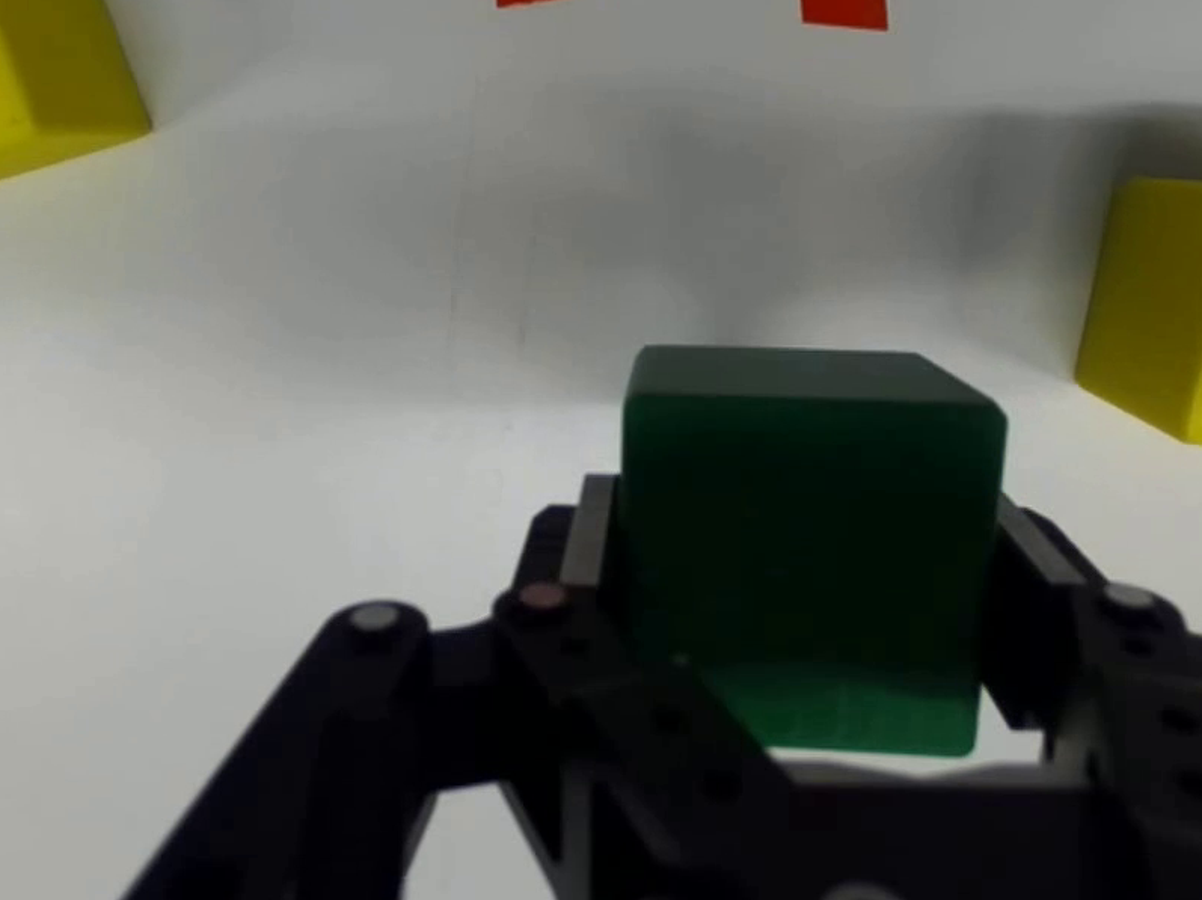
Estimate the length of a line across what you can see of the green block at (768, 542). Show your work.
Real size ≈ 5.2 cm
Edge pixels: (609, 526), (987, 566)
Size in pixels = sqrt((987 - 609)^2 + (566 - 526)^2) = 380 px
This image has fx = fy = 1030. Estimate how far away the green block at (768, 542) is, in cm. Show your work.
Depth = focal length * real size / size in pixels = 1030 * 5.2 / 380 = 14.1 cm
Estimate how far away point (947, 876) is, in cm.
7.9
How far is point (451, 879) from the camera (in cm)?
29.3
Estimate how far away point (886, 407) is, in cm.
13.9
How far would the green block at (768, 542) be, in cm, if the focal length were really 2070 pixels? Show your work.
Depth = focal length * real size / size in pixels = 2070 * 5.2 / 380 = 28.3 cm
